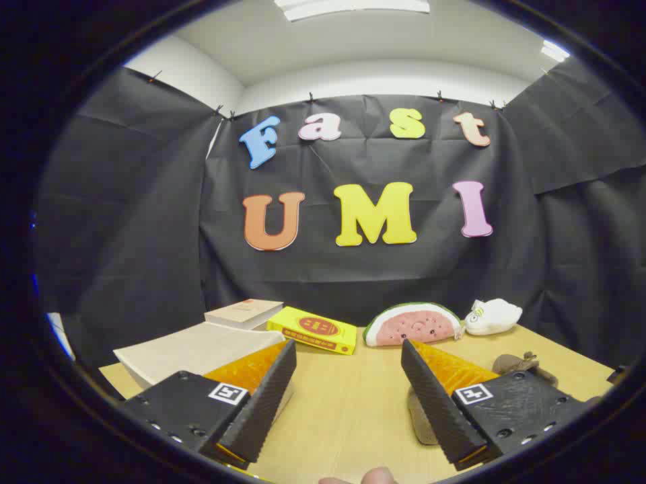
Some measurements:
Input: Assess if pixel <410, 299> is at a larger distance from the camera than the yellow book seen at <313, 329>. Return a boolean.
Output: True
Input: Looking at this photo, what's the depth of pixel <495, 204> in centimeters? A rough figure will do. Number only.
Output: 80
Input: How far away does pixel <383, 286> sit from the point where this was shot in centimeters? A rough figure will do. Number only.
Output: 88
